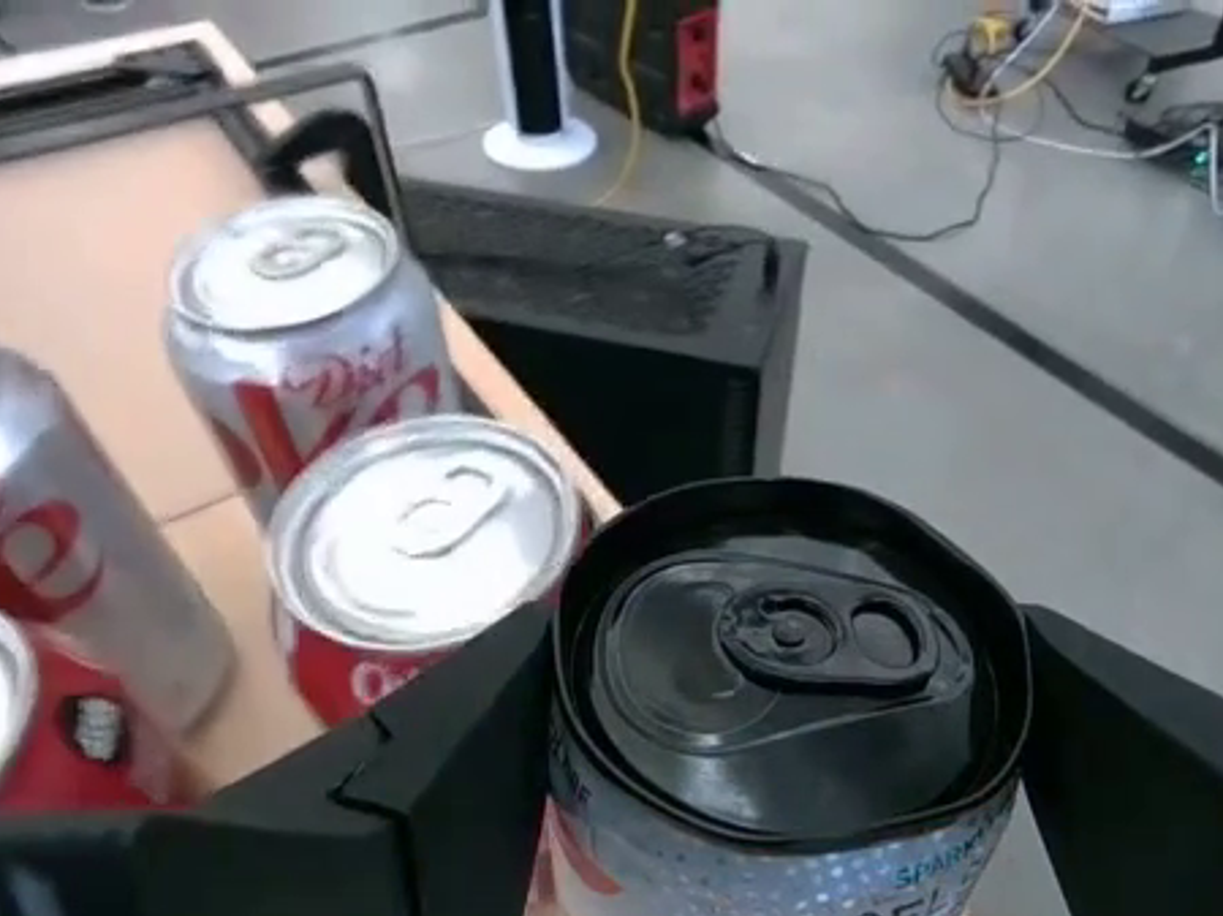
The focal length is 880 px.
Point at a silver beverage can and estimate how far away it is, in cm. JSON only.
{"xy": [305, 343], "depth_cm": 20.1}
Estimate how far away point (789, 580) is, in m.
0.108
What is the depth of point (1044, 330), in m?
1.819
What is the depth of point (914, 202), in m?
2.161
